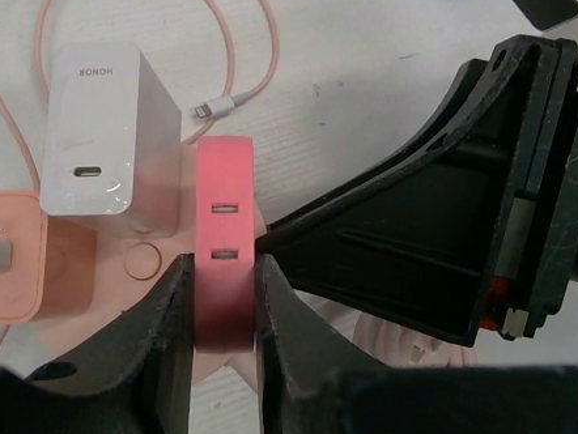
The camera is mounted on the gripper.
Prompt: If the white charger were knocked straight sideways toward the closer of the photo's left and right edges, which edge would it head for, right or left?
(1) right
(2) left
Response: 2

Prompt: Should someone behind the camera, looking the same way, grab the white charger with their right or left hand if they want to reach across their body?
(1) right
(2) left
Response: 1

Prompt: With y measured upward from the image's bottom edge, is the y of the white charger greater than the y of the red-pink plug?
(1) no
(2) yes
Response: 2

